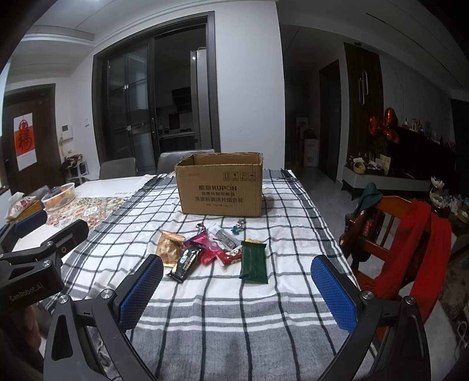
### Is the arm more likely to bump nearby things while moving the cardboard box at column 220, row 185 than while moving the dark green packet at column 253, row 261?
yes

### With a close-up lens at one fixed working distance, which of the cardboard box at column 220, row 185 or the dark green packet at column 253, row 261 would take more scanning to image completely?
the cardboard box

